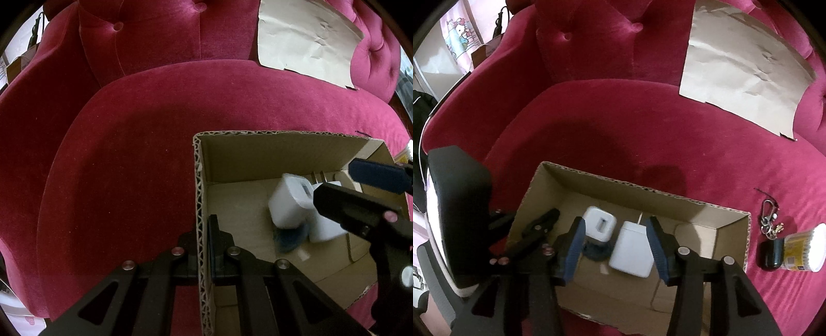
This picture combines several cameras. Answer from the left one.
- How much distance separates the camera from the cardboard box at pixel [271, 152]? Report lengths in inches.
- Maybe 4.1 in.
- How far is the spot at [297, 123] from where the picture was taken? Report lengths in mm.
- That's 176 mm.
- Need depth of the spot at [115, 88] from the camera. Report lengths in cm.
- The spot at [115, 88] sits about 25.0 cm away.
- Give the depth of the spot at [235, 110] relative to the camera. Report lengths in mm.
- It's about 188 mm away.
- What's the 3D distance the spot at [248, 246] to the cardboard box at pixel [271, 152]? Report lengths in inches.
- ~3.0 in
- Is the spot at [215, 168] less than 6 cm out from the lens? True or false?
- False.
